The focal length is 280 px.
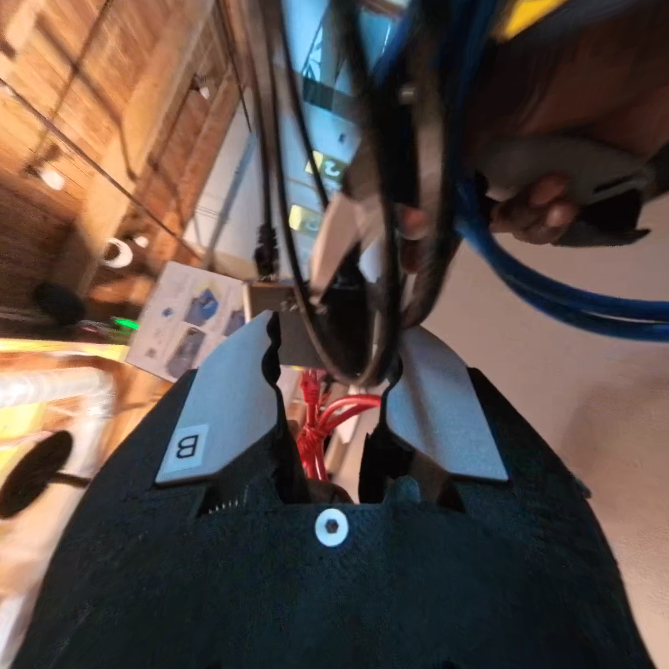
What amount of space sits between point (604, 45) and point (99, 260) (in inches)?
146.77

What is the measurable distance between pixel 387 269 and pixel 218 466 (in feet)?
0.264

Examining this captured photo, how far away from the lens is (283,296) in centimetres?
15.5

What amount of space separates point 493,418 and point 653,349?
12.1cm

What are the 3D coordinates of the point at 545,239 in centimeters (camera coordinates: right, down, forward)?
(9.7, -4.4, 12.9)

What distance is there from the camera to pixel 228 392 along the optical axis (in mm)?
82

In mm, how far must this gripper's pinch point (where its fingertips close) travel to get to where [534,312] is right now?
165

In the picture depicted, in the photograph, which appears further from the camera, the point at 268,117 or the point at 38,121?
the point at 38,121

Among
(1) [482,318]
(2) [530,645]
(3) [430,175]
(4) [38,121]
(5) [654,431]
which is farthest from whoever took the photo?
(4) [38,121]

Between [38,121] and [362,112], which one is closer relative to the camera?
[362,112]

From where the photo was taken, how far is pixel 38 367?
2645 mm

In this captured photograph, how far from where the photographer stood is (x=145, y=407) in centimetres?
447.1

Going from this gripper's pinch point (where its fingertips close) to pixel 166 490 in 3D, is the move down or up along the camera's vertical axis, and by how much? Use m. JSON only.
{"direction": "down", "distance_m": 0.043}

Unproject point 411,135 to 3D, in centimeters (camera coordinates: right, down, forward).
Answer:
(2.6, -6.8, 9.6)

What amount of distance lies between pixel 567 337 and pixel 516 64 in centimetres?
14.9

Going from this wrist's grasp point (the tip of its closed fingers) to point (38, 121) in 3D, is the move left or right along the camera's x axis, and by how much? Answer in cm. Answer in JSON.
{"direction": "left", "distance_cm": 235.1}

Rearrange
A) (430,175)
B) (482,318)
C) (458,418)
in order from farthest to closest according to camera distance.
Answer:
(482,318) → (430,175) → (458,418)

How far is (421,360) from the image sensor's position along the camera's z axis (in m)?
0.094

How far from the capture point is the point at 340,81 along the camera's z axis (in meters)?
4.731

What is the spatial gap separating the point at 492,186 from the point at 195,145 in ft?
17.885

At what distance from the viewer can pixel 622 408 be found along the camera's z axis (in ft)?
0.442

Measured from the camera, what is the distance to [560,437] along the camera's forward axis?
15.8cm

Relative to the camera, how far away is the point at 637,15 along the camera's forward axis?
84 mm

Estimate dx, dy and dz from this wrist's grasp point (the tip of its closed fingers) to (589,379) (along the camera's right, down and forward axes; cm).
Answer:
(14.0, 3.5, 1.0)

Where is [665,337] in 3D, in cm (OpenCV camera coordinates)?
(9.3, 0.1, 7.9)

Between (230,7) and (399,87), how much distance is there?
6.000 m

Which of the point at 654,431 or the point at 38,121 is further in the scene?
the point at 38,121
